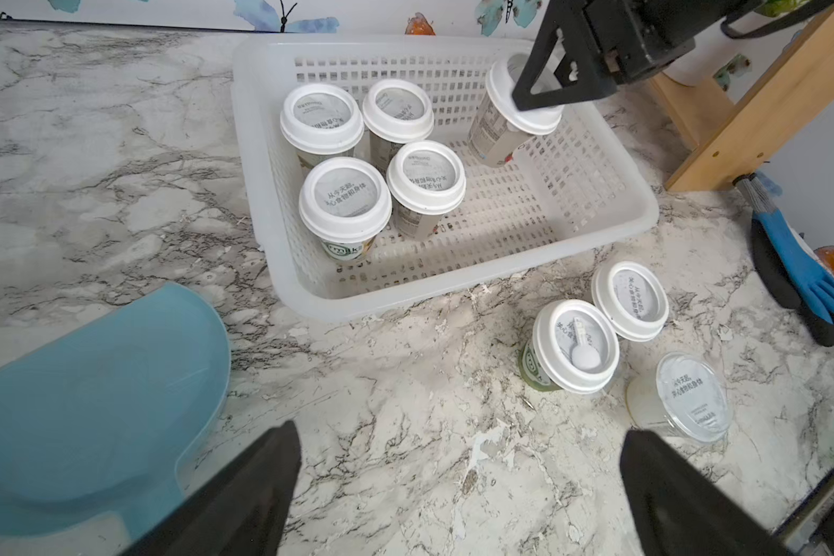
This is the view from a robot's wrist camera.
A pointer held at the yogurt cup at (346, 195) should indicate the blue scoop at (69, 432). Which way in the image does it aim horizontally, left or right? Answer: Left
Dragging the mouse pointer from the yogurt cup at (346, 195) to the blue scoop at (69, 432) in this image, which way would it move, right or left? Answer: Left
